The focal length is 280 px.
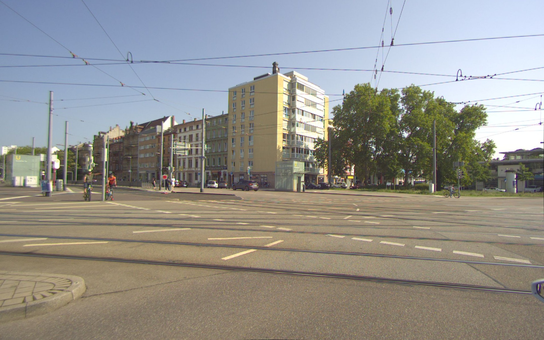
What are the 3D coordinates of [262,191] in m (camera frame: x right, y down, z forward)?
(-1.29, 2.08, 31.09)

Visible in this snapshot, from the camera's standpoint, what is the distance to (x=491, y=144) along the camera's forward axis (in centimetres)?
5426

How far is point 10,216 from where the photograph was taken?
9.54 m

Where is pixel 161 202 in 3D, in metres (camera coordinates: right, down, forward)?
(-6.34, 1.67, 15.74)

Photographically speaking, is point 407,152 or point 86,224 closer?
point 86,224

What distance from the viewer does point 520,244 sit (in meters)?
6.55

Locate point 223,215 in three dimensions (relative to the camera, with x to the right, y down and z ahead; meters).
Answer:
(-1.92, 1.60, 10.68)

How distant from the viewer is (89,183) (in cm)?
1752

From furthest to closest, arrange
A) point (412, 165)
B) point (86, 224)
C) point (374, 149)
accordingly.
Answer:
1. point (374, 149)
2. point (412, 165)
3. point (86, 224)

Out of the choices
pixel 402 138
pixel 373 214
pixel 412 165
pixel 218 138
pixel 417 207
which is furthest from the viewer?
pixel 218 138

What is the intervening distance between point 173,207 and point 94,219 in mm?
4301

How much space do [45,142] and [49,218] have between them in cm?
1566

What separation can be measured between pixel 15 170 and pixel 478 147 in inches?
3008

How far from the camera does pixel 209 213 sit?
37.5 feet

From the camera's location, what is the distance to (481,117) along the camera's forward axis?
58085 millimetres

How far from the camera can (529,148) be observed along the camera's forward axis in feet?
235

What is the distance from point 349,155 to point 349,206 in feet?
144

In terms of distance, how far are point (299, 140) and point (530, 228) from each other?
52.9m

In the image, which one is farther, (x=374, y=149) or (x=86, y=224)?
(x=374, y=149)

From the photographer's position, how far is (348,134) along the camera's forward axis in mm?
54693

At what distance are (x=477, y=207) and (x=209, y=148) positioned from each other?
62.7 meters

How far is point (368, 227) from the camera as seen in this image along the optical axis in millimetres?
8567
